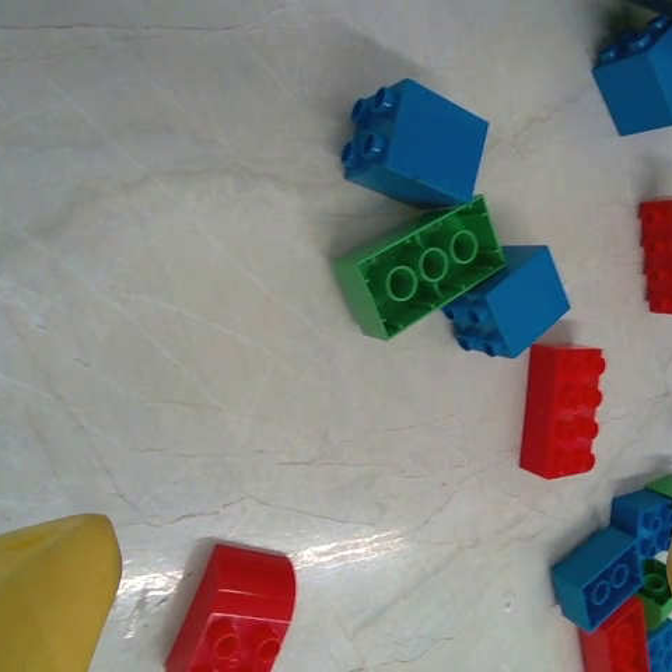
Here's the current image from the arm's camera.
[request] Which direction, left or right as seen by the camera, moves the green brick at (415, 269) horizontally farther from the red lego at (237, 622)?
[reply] right
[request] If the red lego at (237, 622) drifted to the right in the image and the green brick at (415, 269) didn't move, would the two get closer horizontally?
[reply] yes
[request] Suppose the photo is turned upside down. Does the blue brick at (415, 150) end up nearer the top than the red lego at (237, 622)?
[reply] no
